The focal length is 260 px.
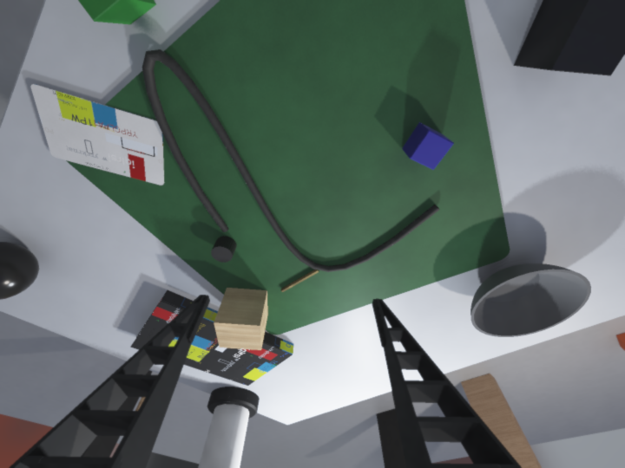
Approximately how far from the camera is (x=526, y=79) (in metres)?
0.175

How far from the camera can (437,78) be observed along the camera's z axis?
17.3 cm

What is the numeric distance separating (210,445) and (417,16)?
56.9cm

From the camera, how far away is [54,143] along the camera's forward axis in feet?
0.664

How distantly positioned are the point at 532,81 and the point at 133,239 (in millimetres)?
358

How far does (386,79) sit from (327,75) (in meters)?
0.040

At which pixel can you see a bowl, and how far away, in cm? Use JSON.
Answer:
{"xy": [528, 299], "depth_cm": 29.3}

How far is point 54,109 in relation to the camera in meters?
0.188

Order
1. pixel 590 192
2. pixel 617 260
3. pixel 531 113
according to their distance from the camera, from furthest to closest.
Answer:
1. pixel 617 260
2. pixel 590 192
3. pixel 531 113

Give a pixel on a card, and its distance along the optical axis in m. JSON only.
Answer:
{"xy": [101, 135], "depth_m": 0.198}

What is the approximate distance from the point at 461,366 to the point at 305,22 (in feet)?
1.563

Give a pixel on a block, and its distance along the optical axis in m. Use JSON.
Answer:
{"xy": [241, 319], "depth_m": 0.269}

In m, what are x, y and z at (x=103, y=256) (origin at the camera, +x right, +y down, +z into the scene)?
(-0.223, 0.024, 0.277)

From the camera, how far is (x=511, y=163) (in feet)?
0.686

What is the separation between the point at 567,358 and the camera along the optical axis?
190.4cm

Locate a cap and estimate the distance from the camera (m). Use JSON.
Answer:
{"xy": [224, 249], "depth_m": 0.244}

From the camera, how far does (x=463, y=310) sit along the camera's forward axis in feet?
1.056

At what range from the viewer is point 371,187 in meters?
0.221

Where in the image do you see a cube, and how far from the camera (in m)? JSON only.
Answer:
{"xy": [427, 146], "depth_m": 0.178}

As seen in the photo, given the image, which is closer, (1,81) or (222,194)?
(222,194)

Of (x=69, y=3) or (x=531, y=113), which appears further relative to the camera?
(x=531, y=113)

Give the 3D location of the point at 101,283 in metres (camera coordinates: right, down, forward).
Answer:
(-0.246, 0.058, 0.303)
